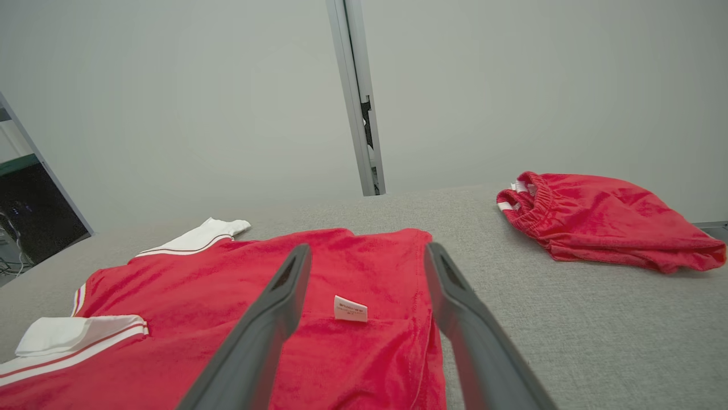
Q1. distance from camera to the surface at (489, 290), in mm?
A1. 250 millimetres

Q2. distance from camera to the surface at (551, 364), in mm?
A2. 190 millimetres

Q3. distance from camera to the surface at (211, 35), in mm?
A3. 625 millimetres

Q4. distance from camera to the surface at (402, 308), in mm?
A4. 237 millimetres

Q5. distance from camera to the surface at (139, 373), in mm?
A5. 225 millimetres

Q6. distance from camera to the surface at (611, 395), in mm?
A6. 165 millimetres

